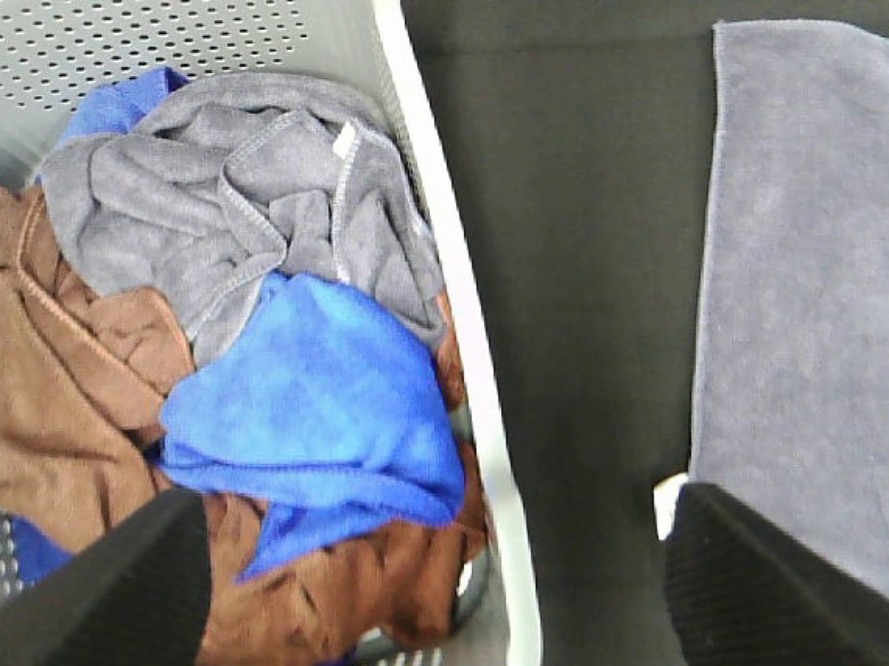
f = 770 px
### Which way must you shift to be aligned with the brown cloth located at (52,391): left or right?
left

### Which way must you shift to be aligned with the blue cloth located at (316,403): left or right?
left

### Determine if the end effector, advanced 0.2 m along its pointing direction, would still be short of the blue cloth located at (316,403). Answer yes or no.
Yes

